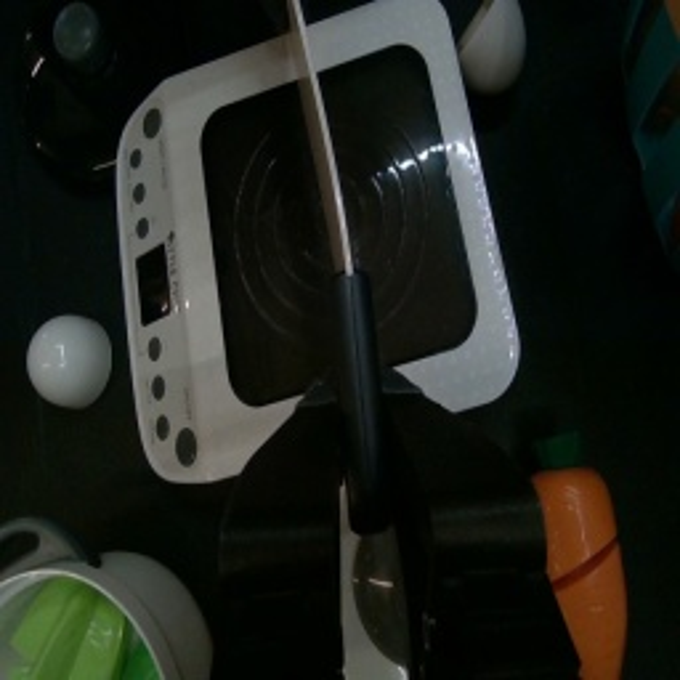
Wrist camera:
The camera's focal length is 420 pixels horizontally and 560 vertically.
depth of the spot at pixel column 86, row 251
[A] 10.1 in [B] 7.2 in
[A]
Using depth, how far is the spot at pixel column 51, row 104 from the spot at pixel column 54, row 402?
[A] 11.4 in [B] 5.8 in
[B]
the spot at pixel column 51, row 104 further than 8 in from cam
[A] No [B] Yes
[B]
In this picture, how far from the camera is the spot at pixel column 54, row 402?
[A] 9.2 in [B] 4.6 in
[A]
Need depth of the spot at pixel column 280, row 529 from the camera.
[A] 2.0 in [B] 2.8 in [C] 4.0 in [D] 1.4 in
[B]
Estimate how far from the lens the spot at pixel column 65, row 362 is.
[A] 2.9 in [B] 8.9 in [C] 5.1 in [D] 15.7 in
[B]
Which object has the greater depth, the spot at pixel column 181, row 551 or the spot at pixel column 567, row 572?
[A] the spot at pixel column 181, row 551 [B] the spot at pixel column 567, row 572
[A]
